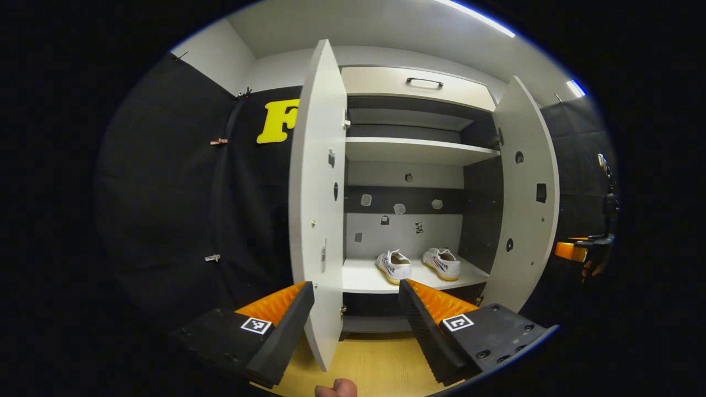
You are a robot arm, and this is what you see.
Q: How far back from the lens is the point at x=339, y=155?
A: around 360 millimetres
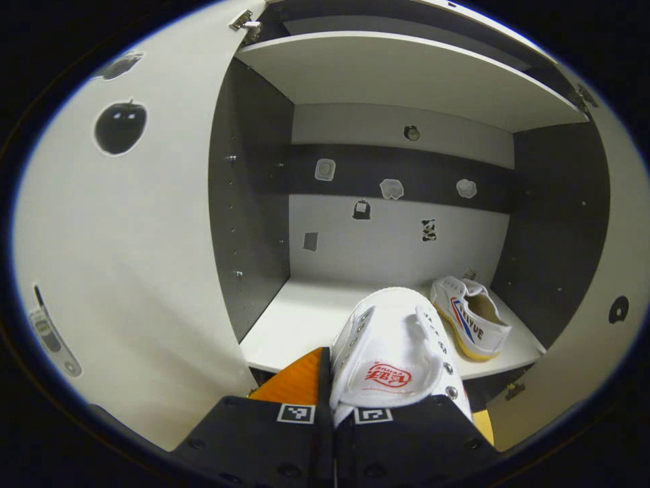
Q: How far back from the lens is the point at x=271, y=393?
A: around 79 millimetres
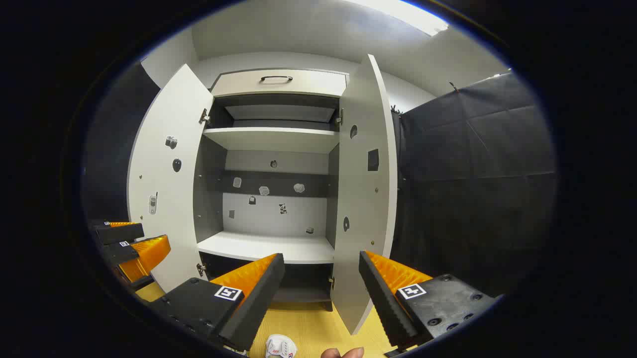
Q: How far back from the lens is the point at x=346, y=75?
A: around 482 millimetres
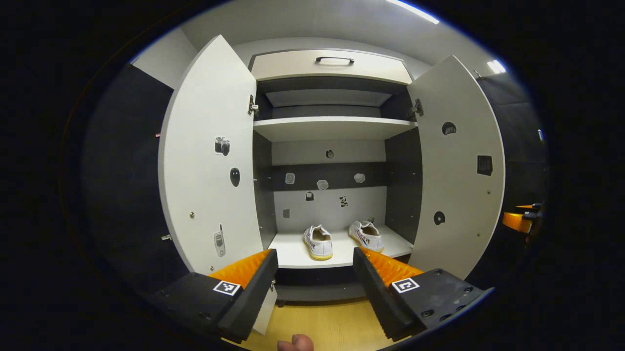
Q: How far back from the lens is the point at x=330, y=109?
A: around 620 millimetres
